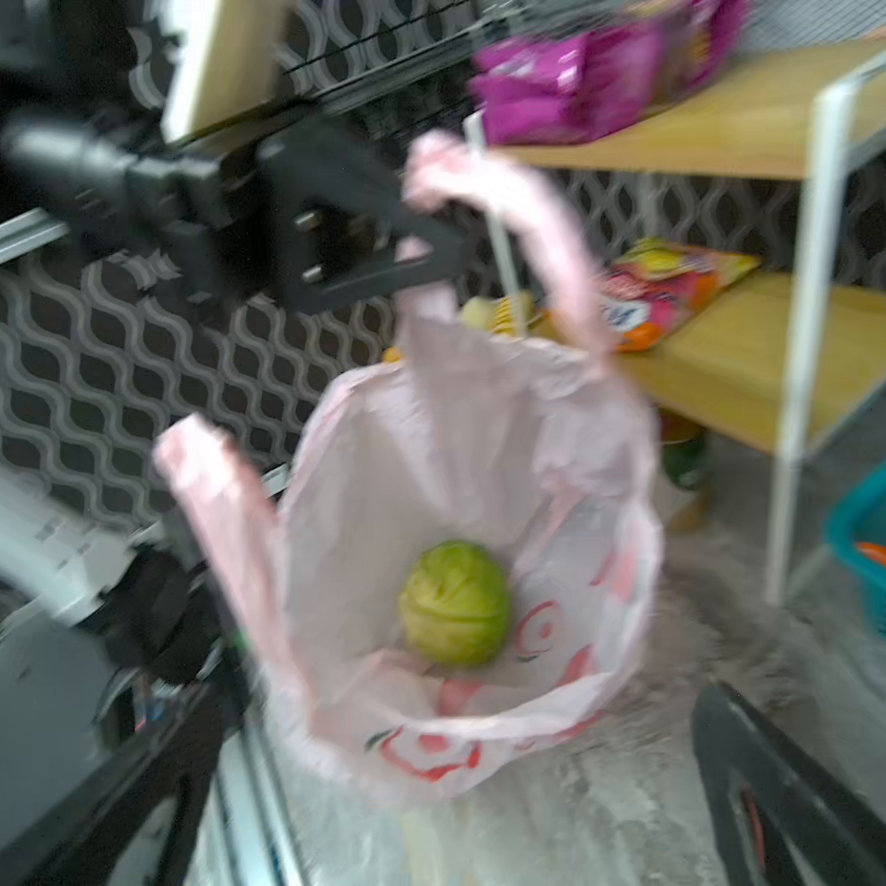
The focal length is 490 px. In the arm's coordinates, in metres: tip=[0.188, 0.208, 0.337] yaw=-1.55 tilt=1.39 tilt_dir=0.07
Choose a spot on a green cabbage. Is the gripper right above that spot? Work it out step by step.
Green cabbage: at (455, 613)
Where the gripper would land: below the image
Offset right in the image ≈ -0.059 m
Offset up in the image ≈ 0.177 m
Image right, in the arm's axes = (cos(yaw), sin(yaw)) = (cos(-1.55), sin(-1.55)) = (0.021, -1.000)
Image up, in the arm's axes = (-sin(yaw), cos(yaw)) = (1.000, 0.021)
Move = offset right · image right + offset up · image up = -0.059 · (0.021, -1.000) + 0.177 · (1.000, 0.021) = (0.176, 0.063) m
Target = tip + move = (0.188, 0.208) + (0.176, 0.063) = (0.364, 0.271) m
Distance to move = √(0.176² + 0.063²) = 0.187 m
Lined up (within 0.02 m)? 0.187 ≥ 0.02, so no
